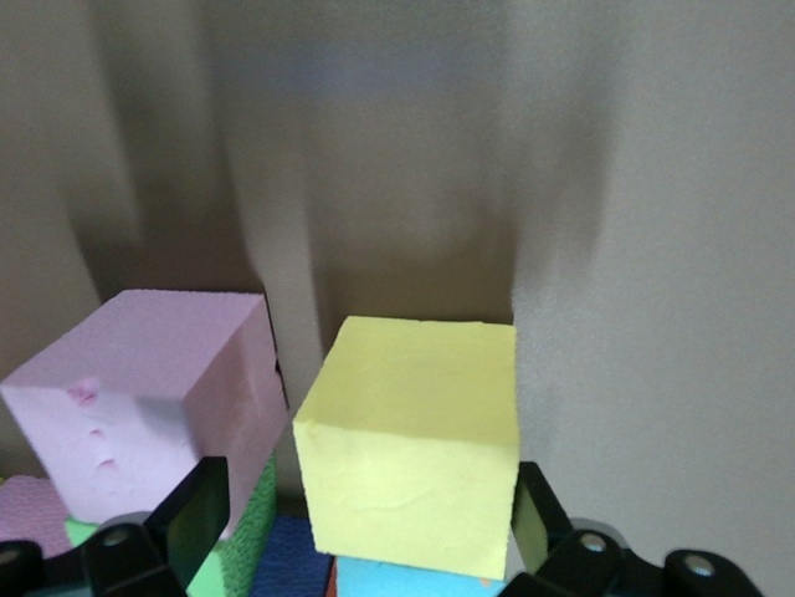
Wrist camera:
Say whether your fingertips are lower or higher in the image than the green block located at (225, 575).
Higher.
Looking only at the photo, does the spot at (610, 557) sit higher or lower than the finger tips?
Lower.
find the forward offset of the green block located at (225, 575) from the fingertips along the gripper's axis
1.1 cm.
